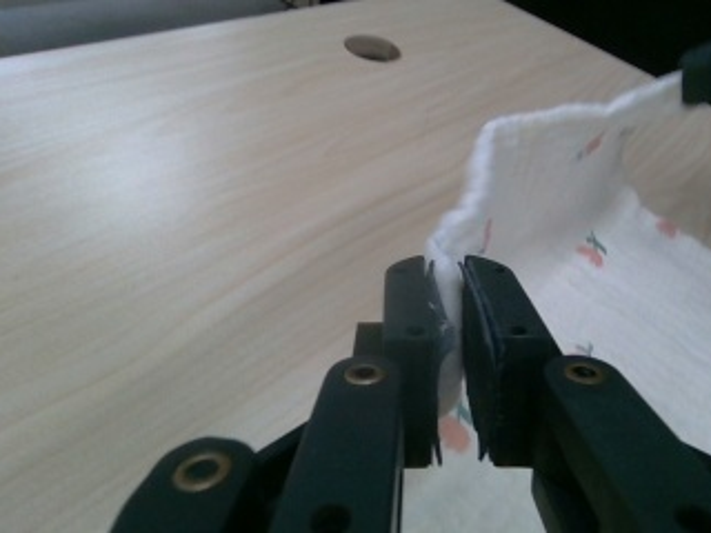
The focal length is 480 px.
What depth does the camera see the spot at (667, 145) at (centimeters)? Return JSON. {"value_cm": 37.8}
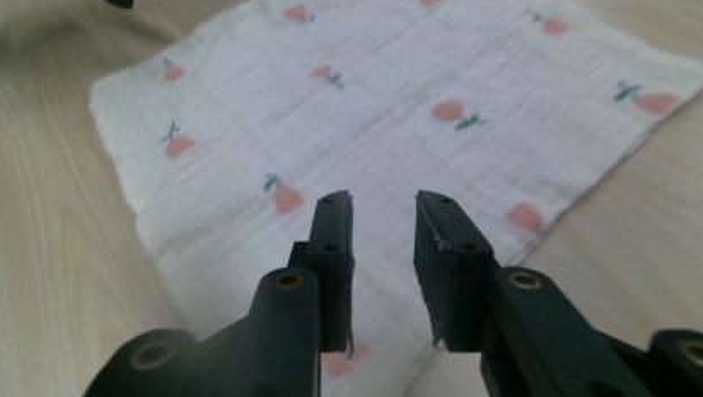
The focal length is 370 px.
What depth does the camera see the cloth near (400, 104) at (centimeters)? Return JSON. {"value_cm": 20.3}
